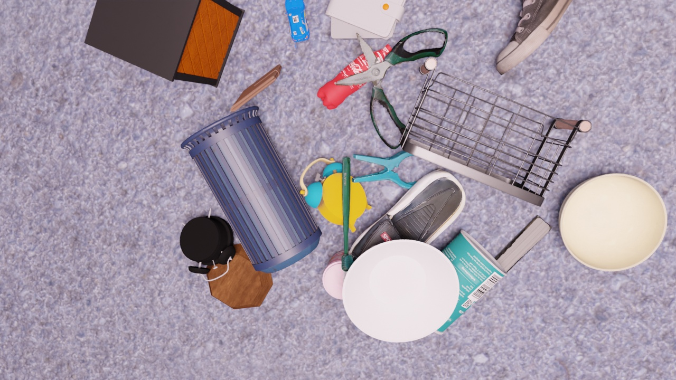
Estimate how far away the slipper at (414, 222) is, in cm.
77.6
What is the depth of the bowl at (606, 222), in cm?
76.2
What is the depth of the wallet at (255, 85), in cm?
78.1
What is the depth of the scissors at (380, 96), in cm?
78.4
